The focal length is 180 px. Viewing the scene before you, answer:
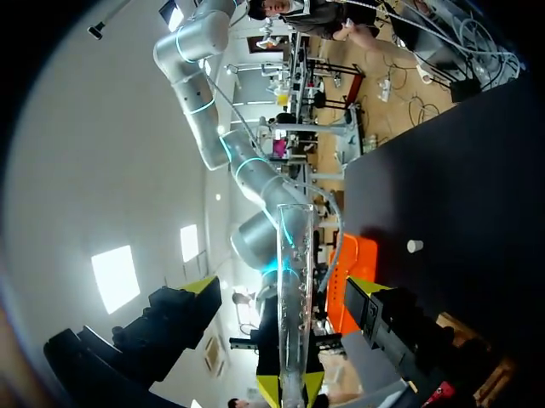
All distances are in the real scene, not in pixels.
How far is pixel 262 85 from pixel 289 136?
227.1 centimetres

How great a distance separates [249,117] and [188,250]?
14.180 ft

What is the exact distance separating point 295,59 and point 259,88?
3.249 m

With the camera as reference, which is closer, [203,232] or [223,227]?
[203,232]

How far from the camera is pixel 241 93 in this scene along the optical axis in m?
4.832

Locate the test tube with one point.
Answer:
(291, 246)

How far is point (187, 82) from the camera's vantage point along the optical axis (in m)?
0.324

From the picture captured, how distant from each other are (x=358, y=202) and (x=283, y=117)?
4054 mm

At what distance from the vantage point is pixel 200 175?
355.4 centimetres

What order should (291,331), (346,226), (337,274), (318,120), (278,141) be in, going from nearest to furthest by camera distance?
1. (291,331)
2. (337,274)
3. (346,226)
4. (318,120)
5. (278,141)

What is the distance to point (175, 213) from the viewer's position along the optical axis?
2587 mm

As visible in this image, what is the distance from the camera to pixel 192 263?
10.008 ft

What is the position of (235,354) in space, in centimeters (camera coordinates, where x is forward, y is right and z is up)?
(415.6, -140.7, -432.1)

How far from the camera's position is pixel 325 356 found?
9.896 feet

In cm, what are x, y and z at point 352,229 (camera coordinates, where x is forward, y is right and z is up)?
(57.8, 24.1, -5.5)

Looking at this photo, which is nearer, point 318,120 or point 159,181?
point 159,181

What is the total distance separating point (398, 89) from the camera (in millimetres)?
1004

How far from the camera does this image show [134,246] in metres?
1.559
